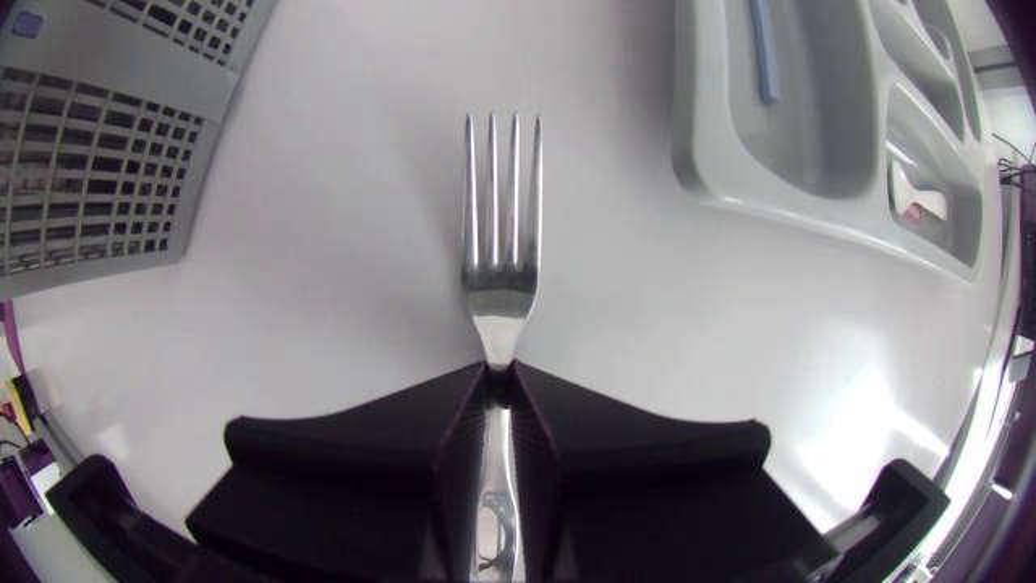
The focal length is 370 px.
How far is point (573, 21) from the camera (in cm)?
10.4
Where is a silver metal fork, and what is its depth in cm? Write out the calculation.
Position in the image: (502, 251)
Opposite edges: (464, 241), (540, 243)
Apparent size = sqrt((540 - 464)^2 + (243 - 241)^2) = 76 px
Actual size: about 2.3 cm
Depth = focal length * actual size / apparent size = 370 * 2.3 / 76 = 11.2 cm
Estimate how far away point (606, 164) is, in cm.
11.0
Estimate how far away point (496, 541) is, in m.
0.120
